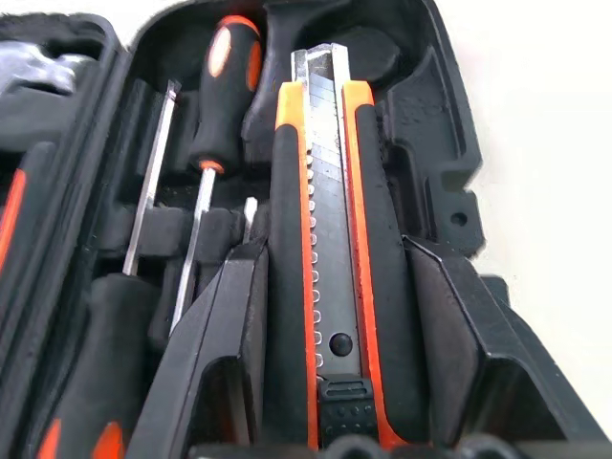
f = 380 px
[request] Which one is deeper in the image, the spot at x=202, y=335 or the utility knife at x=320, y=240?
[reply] utility knife at x=320, y=240
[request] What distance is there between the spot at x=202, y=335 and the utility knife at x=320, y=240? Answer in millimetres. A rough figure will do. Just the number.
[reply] 39
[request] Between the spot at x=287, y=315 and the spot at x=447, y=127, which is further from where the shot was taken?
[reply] spot at x=447, y=127
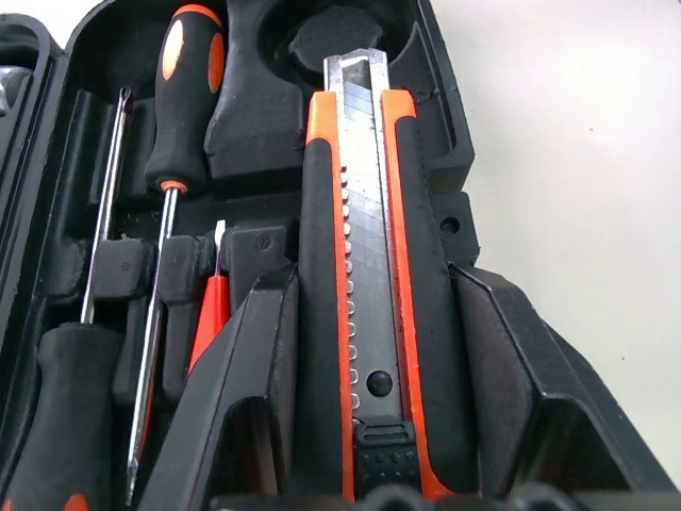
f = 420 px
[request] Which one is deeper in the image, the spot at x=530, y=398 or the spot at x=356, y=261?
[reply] spot at x=356, y=261
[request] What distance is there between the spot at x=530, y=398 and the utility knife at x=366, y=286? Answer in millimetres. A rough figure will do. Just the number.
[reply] 40
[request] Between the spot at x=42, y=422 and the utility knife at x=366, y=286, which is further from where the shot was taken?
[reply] spot at x=42, y=422
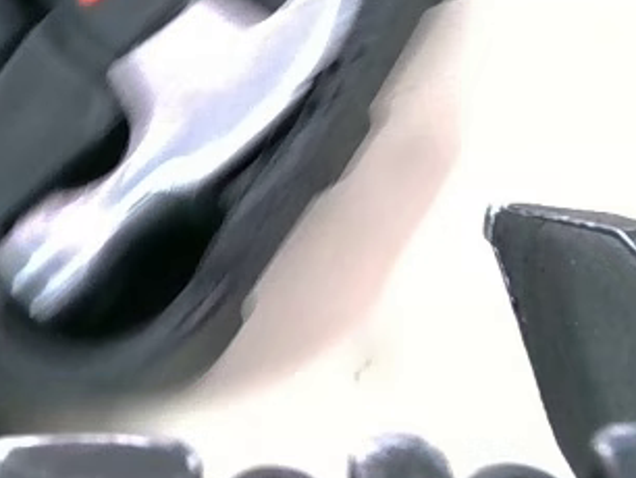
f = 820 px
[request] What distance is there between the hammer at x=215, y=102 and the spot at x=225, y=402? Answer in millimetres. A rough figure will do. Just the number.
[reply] 58
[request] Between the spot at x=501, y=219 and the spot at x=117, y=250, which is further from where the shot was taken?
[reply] spot at x=117, y=250
